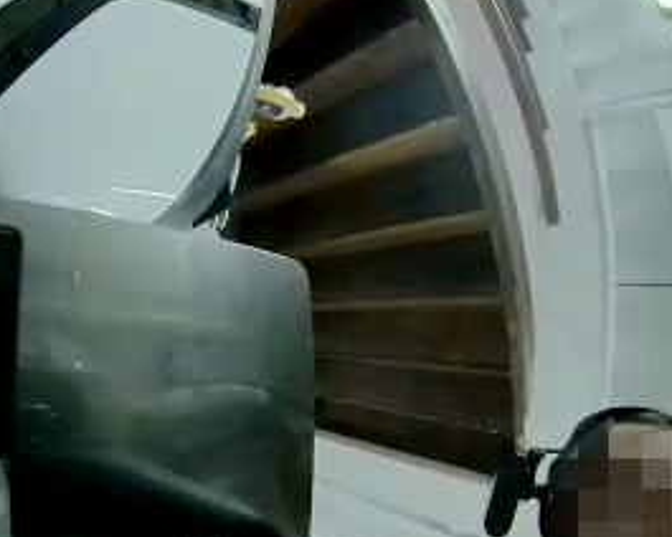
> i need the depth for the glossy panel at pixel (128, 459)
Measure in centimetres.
around 6.6 cm
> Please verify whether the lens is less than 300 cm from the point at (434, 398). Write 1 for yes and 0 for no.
1
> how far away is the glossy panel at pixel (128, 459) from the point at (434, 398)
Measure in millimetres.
around 1734 mm
